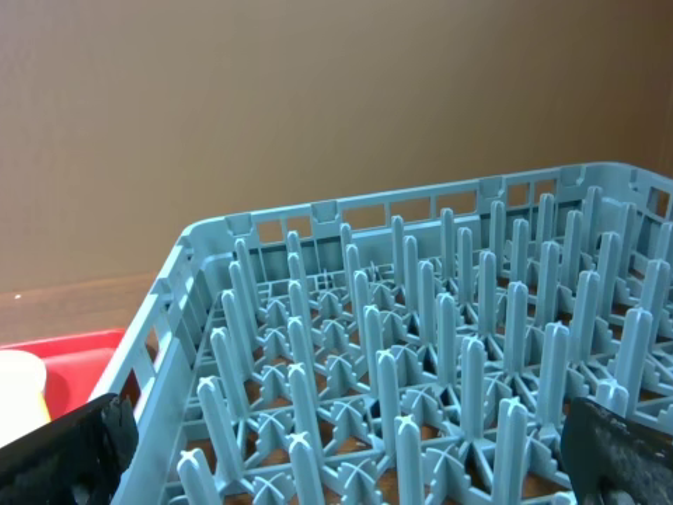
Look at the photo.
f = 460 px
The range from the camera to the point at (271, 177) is 59 cm.
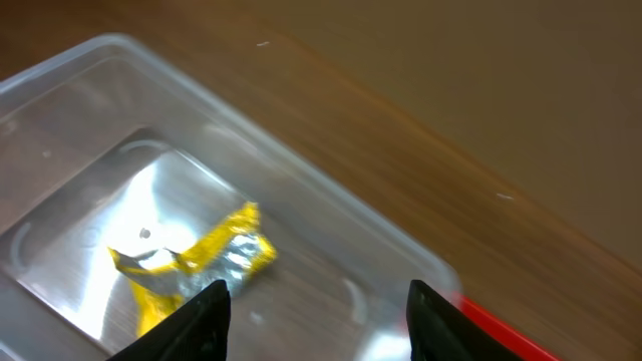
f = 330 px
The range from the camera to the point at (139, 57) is 24 cm.
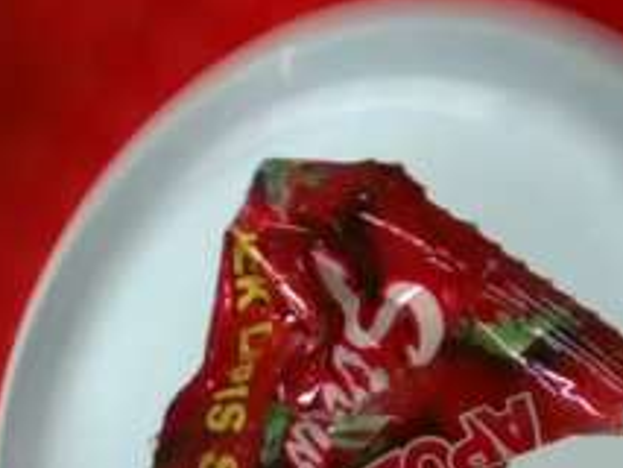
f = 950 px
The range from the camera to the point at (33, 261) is 17 cm.
